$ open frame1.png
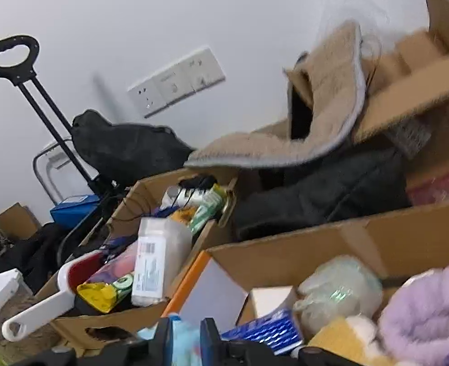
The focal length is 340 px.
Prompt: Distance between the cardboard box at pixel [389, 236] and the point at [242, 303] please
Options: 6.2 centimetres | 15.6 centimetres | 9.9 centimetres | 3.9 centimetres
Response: 15.6 centimetres

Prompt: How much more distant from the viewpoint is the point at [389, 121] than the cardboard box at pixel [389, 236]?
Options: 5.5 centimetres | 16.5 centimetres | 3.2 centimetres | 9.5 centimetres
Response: 5.5 centimetres

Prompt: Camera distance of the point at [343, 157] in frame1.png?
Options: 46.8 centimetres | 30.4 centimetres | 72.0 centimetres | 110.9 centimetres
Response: 30.4 centimetres

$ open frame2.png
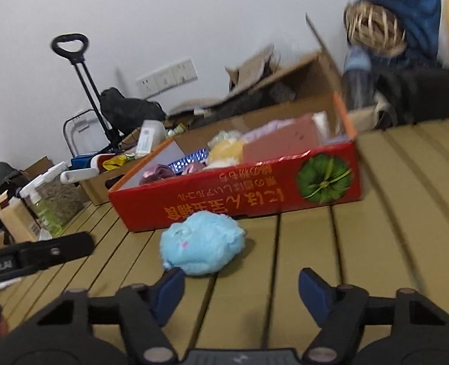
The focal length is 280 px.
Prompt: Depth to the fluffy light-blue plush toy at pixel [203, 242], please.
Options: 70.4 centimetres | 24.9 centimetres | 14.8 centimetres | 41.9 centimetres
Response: 24.9 centimetres

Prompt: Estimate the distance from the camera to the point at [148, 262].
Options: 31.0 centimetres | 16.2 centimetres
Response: 31.0 centimetres

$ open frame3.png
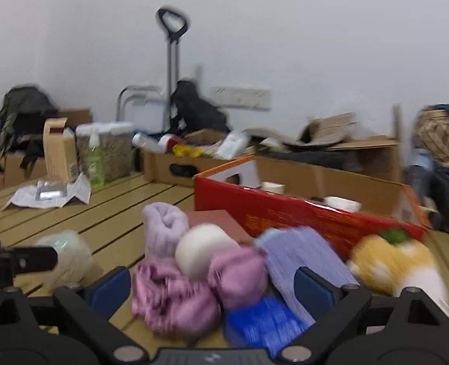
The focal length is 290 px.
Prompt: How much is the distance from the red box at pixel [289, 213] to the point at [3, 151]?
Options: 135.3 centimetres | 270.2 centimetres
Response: 135.3 centimetres

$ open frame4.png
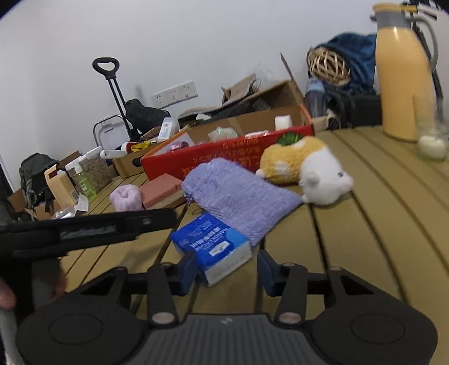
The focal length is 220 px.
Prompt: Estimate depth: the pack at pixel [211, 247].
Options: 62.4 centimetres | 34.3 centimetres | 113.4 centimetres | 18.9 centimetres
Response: 18.9 centimetres

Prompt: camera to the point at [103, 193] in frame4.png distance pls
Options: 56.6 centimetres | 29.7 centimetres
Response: 56.6 centimetres

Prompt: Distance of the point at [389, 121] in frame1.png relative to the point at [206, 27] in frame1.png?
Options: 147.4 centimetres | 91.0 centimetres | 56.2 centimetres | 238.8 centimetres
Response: 56.2 centimetres

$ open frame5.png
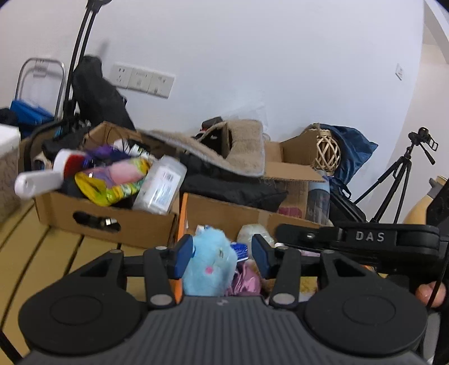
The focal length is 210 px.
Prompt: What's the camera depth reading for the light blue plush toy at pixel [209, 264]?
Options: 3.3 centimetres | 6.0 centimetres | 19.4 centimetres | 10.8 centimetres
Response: 19.4 centimetres

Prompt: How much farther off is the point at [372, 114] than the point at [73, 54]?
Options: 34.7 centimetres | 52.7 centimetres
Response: 52.7 centimetres

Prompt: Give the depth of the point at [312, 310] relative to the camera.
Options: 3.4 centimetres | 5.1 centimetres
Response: 5.1 centimetres

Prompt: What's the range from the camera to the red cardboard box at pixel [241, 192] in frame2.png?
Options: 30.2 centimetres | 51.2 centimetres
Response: 30.2 centimetres

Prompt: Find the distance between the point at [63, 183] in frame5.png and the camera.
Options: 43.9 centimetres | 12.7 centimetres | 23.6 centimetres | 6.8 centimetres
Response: 23.6 centimetres

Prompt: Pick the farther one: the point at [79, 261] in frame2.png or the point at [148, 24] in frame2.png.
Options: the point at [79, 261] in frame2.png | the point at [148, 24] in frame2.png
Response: the point at [148, 24] in frame2.png

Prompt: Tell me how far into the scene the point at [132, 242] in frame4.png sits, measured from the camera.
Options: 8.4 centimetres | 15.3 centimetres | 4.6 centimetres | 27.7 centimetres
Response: 27.7 centimetres

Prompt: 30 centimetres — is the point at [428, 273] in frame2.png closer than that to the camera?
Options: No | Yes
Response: Yes

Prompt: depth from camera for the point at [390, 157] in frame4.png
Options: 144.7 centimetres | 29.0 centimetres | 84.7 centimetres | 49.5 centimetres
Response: 29.0 centimetres

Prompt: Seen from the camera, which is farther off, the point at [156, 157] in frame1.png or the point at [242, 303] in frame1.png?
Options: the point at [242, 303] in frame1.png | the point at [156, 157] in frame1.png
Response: the point at [156, 157] in frame1.png

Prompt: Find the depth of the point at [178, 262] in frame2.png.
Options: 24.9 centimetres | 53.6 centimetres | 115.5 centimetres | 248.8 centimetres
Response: 24.9 centimetres

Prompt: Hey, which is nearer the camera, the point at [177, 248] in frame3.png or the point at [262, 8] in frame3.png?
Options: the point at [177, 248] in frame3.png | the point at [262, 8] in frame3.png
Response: the point at [177, 248] in frame3.png

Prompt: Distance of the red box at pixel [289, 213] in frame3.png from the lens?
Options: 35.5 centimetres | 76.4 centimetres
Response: 35.5 centimetres

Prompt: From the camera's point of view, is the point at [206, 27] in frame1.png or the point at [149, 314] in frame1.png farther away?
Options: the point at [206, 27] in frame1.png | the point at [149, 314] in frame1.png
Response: the point at [206, 27] in frame1.png

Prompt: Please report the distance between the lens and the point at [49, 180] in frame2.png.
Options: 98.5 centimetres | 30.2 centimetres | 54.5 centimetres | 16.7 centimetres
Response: 54.5 centimetres

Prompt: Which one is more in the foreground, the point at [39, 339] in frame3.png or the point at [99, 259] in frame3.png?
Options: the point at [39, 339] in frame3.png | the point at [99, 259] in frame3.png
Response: the point at [39, 339] in frame3.png

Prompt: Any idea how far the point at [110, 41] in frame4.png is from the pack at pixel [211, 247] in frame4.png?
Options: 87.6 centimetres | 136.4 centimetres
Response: 136.4 centimetres

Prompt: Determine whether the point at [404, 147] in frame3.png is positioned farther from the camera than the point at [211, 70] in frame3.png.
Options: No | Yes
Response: No

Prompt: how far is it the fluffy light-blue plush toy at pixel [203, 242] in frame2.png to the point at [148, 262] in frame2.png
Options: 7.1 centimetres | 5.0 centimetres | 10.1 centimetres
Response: 10.1 centimetres

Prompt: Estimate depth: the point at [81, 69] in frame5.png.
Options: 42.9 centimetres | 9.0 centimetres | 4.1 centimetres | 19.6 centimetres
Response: 42.9 centimetres

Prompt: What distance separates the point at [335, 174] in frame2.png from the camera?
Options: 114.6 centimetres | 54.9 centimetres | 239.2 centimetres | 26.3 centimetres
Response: 26.3 centimetres

